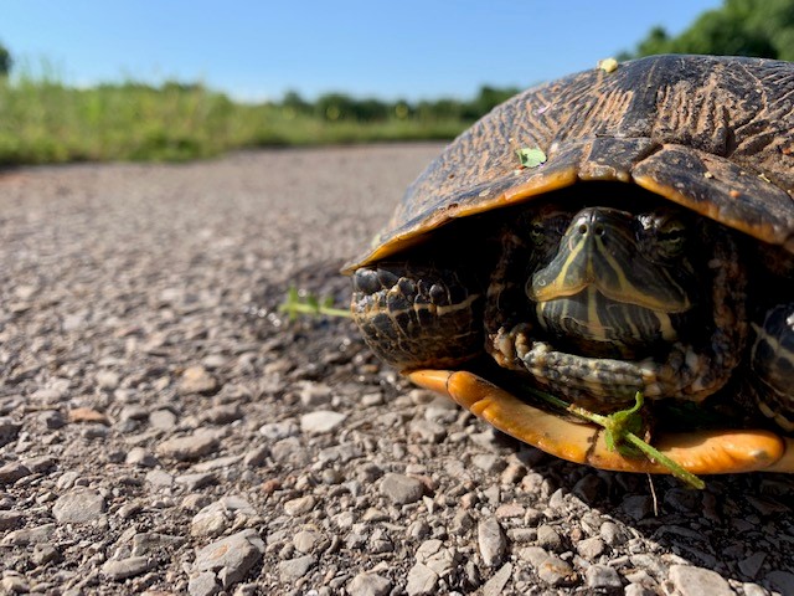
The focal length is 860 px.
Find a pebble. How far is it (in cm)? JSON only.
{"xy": [231, 556], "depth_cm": 16.1}
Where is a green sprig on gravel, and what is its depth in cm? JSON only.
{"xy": [625, 433], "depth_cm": 16.4}
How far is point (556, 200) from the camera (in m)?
0.182
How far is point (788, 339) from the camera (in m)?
0.159
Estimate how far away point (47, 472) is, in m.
0.185
